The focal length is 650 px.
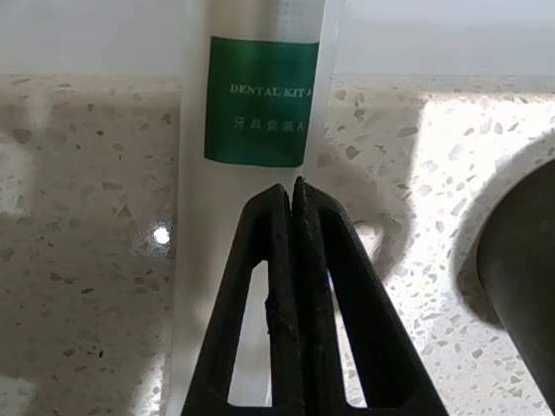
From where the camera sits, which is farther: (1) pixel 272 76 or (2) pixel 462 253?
(2) pixel 462 253

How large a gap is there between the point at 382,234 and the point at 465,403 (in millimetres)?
88

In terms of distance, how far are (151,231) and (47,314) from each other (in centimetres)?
4.0

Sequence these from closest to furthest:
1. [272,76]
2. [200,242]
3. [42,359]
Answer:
[272,76] < [200,242] < [42,359]

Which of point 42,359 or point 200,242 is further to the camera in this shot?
point 42,359

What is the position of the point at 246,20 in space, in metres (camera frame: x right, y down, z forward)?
(-0.007, -0.039, 0.135)

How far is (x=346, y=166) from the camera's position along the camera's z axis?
6.75 inches

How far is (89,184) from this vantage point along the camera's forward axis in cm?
16.0

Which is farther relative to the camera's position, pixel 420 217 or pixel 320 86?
pixel 420 217

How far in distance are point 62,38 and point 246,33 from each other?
0.051 meters

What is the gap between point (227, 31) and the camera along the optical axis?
137 mm

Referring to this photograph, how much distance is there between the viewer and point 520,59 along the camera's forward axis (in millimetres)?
189

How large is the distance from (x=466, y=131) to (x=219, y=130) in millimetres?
68

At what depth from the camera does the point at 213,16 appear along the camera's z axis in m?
0.137

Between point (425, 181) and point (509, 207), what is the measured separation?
26 mm

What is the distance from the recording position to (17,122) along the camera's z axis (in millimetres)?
148

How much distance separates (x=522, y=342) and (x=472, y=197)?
1.65 inches

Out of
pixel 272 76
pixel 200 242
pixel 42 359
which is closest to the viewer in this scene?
pixel 272 76

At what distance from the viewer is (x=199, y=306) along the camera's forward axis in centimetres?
17.0

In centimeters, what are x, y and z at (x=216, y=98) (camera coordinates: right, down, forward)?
(-1.4, -2.4, 14.3)

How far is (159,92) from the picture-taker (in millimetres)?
154

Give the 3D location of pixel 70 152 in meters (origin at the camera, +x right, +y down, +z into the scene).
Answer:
(-0.050, -0.013, 0.154)

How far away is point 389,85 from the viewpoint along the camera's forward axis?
0.169 meters
